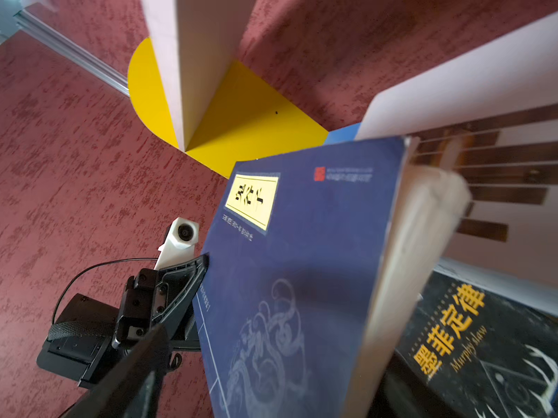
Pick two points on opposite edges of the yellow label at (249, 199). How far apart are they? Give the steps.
Physical span ≈ 3.2 cm
Endpoints: (246, 219), (255, 175)
Span in the image = sqrt((255 - 246)^2 + (219 - 175)^2) = 45 px
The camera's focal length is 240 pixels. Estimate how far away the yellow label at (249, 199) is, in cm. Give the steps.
Distance = focal length * physical span / span in the image = 240 * 3.2 / 45 = 17.1 cm
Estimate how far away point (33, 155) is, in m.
0.60
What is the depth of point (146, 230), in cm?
68.0
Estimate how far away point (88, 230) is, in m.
0.62
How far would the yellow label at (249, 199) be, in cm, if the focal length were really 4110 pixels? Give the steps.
Distance = focal length * physical span / span in the image = 4110 * 3.2 / 45 = 292.3 cm
